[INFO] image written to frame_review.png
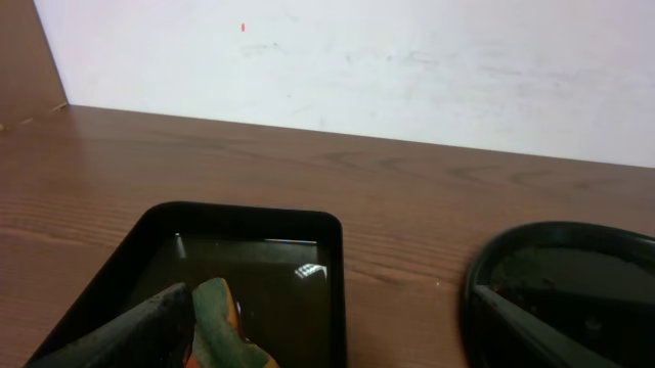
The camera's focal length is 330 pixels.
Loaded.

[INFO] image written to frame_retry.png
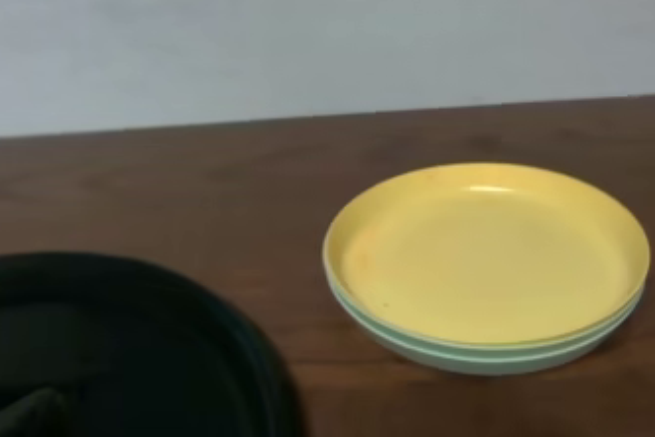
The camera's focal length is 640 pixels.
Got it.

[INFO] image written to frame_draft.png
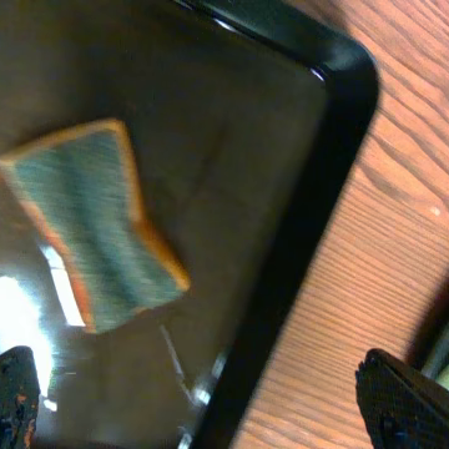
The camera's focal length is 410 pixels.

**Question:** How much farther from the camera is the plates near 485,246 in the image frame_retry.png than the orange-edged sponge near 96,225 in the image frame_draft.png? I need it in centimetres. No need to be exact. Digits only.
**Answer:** 22

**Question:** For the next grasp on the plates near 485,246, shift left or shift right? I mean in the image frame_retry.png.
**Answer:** right

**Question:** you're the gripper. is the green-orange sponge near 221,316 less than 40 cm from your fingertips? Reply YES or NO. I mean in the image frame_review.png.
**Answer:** YES.

